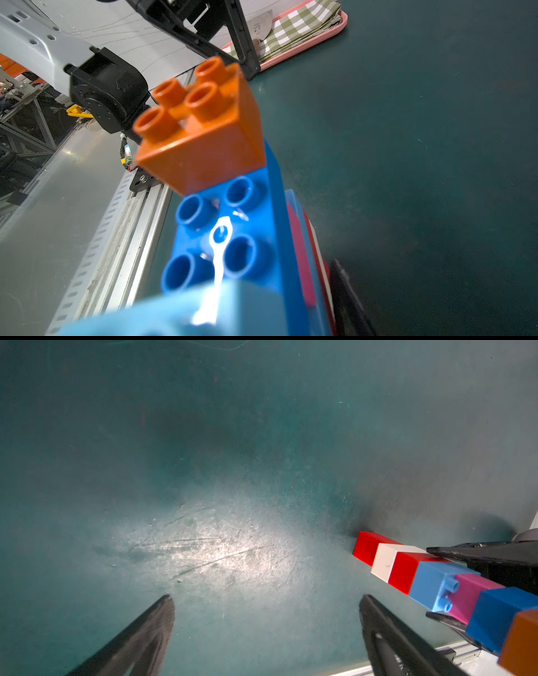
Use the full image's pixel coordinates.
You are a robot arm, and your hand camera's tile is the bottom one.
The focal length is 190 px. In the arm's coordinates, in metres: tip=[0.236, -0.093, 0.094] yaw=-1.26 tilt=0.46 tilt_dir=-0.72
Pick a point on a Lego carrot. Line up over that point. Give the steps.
Lego carrot: pixel (436, 587)
Spot straight below the gripper: (230, 542)
Error right in the image ≈ 0.146 m
Error up in the image ≈ -0.026 m
Image right, in the arm's axes = (cos(yaw), sin(yaw)) = (cos(-1.26), sin(-1.26)) = (0.306, -0.952)
Image up, in the arm's axes = (-sin(yaw), cos(yaw)) = (0.952, 0.306)
Move = error right × image right + error up × image up = 0.146 × (0.306, -0.952) + (-0.026) × (0.952, 0.306) = (0.020, -0.147) m
Target = tip + move = (0.236, -0.093) + (0.020, -0.147) = (0.256, -0.240) m
Distance to move = √(0.020² + (-0.147)²) = 0.148 m
Lined up to begin with (within 0.02 m)? 0.148 ≥ 0.02, so no
